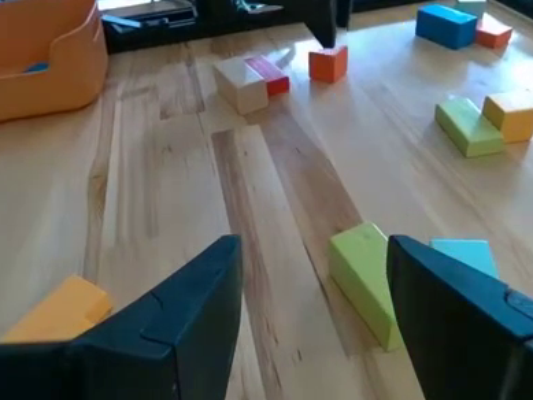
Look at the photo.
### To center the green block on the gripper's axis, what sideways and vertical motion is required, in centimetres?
3.3cm to the right, 7.1cm down

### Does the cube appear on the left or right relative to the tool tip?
right

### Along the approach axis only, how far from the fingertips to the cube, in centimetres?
around 35.0cm

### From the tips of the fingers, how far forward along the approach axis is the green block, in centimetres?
around 9.8cm

